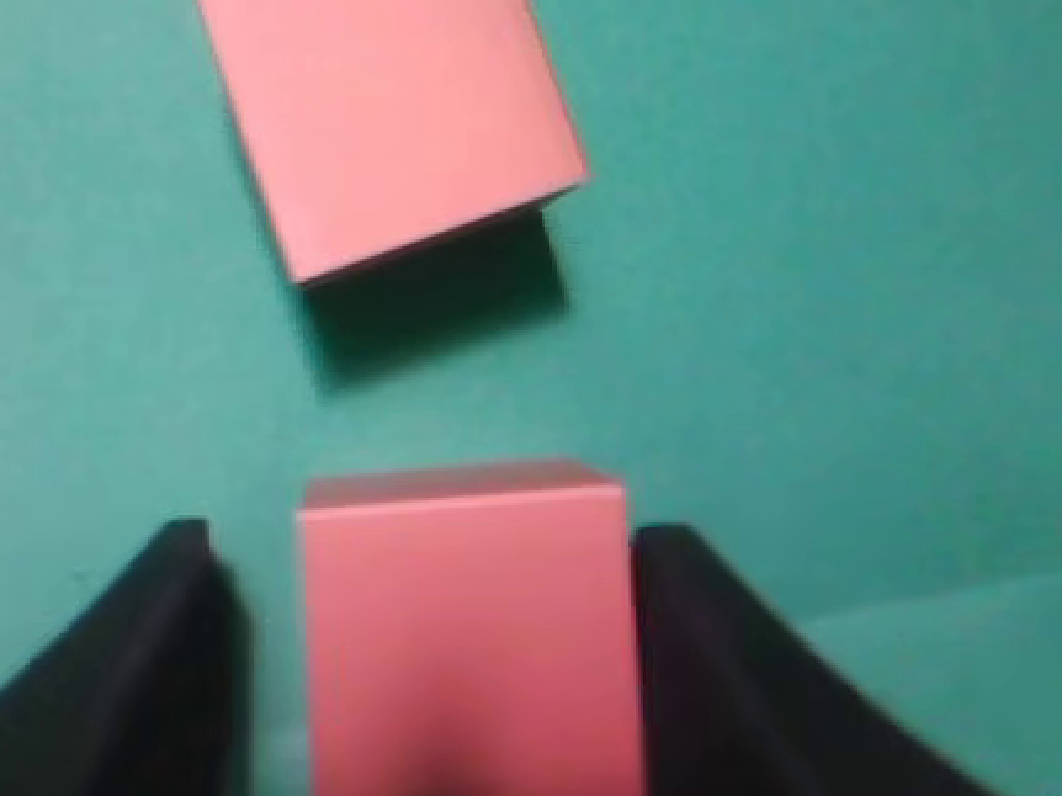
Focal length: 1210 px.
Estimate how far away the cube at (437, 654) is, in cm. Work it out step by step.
Actual size ≈ 2.9 cm
Endpoints: (308, 664), (637, 639)
Size in the image = √((637 - 308)² + (664 - 639)²) = 330 px
Distance = focal length × actual size / size in the image = 1210 × 2.9 / 330 = 10.6 cm
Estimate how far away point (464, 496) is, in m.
0.11
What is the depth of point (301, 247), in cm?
10.9
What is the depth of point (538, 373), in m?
0.14
